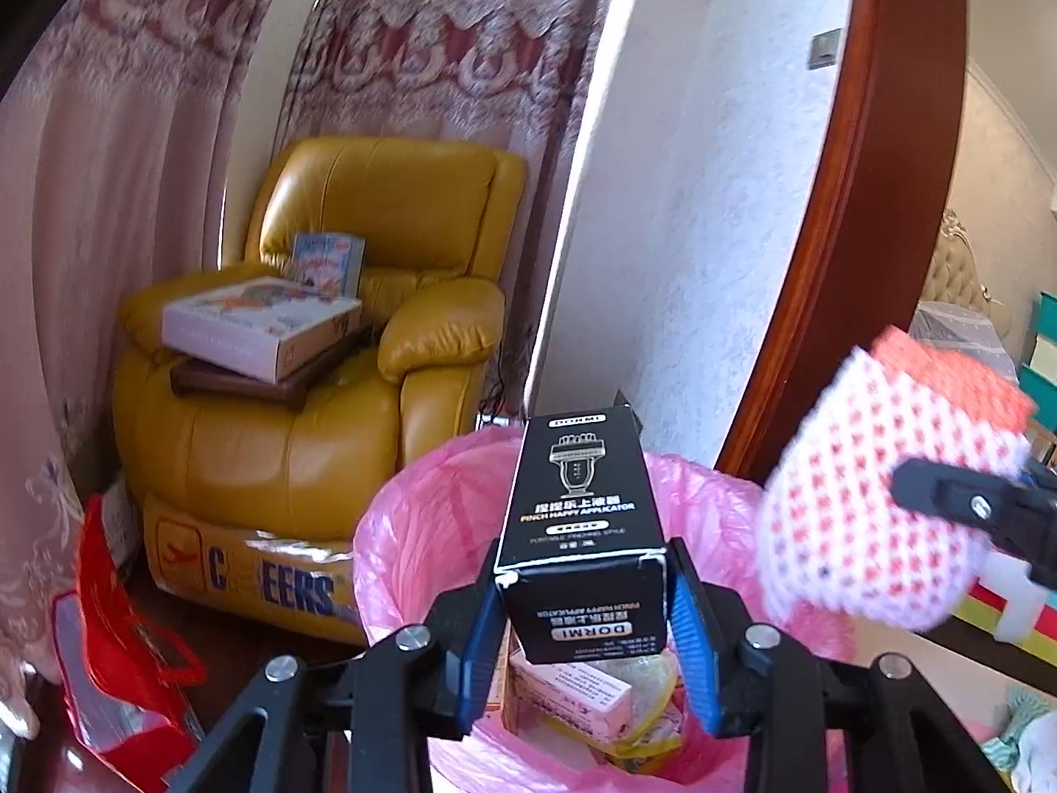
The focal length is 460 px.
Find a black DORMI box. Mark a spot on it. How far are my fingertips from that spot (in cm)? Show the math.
Where the fingertips would meet: at (590, 558), depth ~ 13.1 cm
Black DORMI box: at (580, 559), depth ~ 9.3 cm
Forward = object depth - fingertip depth = 9.3 - 13.1 = -3.8 cm
Right of the fingertips ~ -0.2 cm
Down from the fingertips ~ -1.0 cm
Total distance = sqrt(forward**2 + right**2 + down**2) = sqrt((-3.8)**2 + (-0.2)**2 + (-1.0)**2) = 3.9 cm
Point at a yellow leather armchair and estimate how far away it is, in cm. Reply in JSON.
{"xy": [432, 209], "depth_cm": 108.5}
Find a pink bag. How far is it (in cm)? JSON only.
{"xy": [424, 535], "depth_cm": 21.7}
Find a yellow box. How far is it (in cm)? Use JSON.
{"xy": [296, 586], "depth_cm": 66.5}
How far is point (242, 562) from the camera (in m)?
0.630
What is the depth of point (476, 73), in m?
1.121
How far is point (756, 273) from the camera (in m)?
0.747
